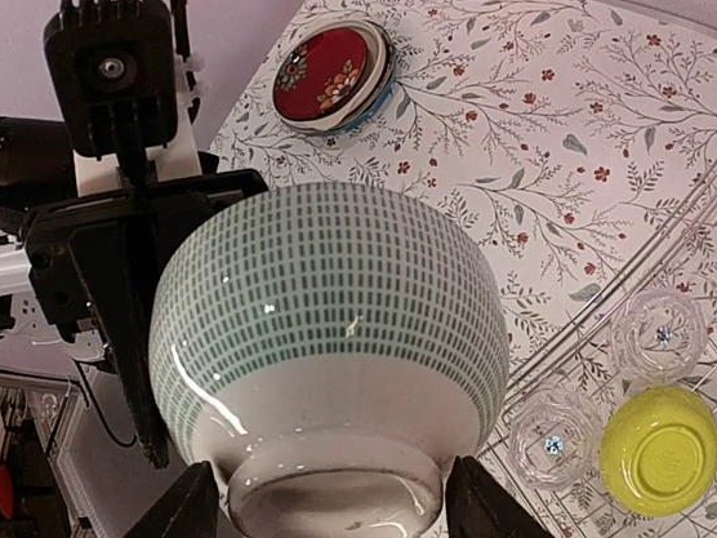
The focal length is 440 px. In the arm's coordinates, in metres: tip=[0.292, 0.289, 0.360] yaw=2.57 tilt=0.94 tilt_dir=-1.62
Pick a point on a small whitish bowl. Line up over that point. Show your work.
Small whitish bowl: pixel (330, 352)
Going straight down, the gripper lands at: (331, 482)
Error right in the picture: about 0.010 m
Error up in the picture: about 0.028 m
Picture right, in the arm's axes = (cos(yaw), sin(yaw)) = (cos(2.57), sin(2.57)) = (-0.841, 0.541)
Picture up, in the arm's axes = (-sin(yaw), cos(yaw)) = (-0.541, -0.841)
Move = error right * picture right + error up * picture up = 0.010 * (-0.841, 0.541) + 0.028 * (-0.541, -0.841) = (-0.024, -0.018) m
Target = tip + move = (0.292, 0.289) + (-0.024, -0.018) = (0.268, 0.271) m
Length of the move = sqrt((-0.024)^2 + (-0.018)^2) = 0.030 m
Lined up before the move (within 0.02 m)? 0.030 >= 0.02, so no
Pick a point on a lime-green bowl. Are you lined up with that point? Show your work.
Lime-green bowl: pixel (660, 440)
Going straight down, the gripper lands at: (331, 482)
Error right in the picture: about 0.107 m
Error up in the picture: about -0.036 m, ignoring height (the point only appears above the landing spot because of the viewpoint)
Picture right, in the arm's axes = (cos(yaw), sin(yaw)) = (cos(2.57), sin(2.57)) = (-0.841, 0.541)
Picture up, in the arm's axes = (-sin(yaw), cos(yaw)) = (-0.541, -0.841)
Move = error right * picture right + error up * picture up = 0.107 * (-0.841, 0.541) + (-0.036) * (-0.541, -0.841) = (-0.071, 0.088) m
Target = tip + move = (0.292, 0.289) + (-0.071, 0.088) = (0.221, 0.377) m
Length of the move = sqrt((-0.071)^2 + 0.088^2) = 0.113 m
Lined up (within 0.02 m)? 0.113 >= 0.02, so no
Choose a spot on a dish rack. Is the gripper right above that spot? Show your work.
Dish rack: pixel (689, 256)
Going straight down, the gripper lands at: (331, 482)
Error right in the picture: about 0.171 m
Error up in the picture: about 0.116 m
Picture right, in the arm's axes = (cos(yaw), sin(yaw)) = (cos(2.57), sin(2.57)) = (-0.841, 0.541)
Picture up, in the arm's axes = (-sin(yaw), cos(yaw)) = (-0.541, -0.841)
Move = error right * picture right + error up * picture up = 0.171 * (-0.841, 0.541) + 0.116 * (-0.541, -0.841) = (-0.207, -0.005) m
Target = tip + move = (0.292, 0.289) + (-0.207, -0.005) = (0.085, 0.284) m
Length of the move = sqrt((-0.207)^2 + (-0.005)^2) = 0.207 m
Lined up (within 0.02 m)? 0.207 >= 0.02, so no
